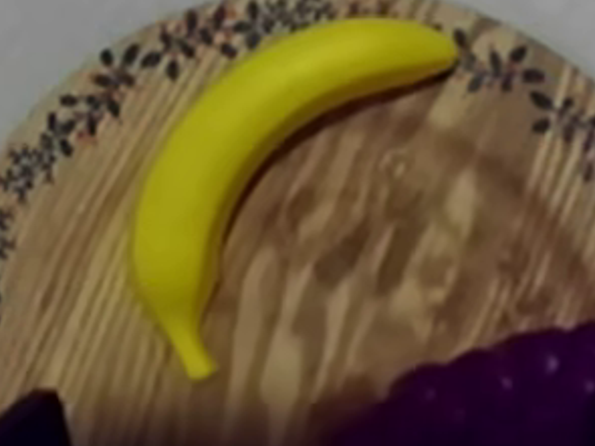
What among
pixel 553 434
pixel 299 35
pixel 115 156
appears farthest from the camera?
pixel 115 156

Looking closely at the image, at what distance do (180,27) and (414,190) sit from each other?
0.119 metres

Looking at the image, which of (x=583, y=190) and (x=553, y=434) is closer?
(x=553, y=434)

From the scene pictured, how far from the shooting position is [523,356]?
24.7 cm

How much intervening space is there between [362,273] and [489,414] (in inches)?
3.16

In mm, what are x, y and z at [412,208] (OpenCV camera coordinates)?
(45, -6, 303)

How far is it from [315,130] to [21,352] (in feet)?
0.488

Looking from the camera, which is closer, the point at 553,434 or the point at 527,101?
the point at 553,434

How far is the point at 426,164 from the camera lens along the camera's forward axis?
0.305 meters

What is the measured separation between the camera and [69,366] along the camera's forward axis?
298mm

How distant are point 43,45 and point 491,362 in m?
0.237

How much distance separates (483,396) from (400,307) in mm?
59

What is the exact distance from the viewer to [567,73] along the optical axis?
0.303m

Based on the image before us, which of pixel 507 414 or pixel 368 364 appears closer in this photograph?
pixel 507 414

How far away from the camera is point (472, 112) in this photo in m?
0.305

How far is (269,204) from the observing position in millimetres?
309

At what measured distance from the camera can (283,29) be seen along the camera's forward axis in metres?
0.316

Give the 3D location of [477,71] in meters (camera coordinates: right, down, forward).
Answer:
(0.072, -0.062, 0.307)

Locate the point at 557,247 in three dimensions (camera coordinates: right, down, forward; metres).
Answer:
(0.100, 0.009, 0.289)

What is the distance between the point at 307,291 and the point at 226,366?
42 millimetres

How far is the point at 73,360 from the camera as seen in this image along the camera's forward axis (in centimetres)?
29.8

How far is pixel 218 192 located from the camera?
279 mm

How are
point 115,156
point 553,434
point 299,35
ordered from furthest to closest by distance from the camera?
point 115,156, point 299,35, point 553,434
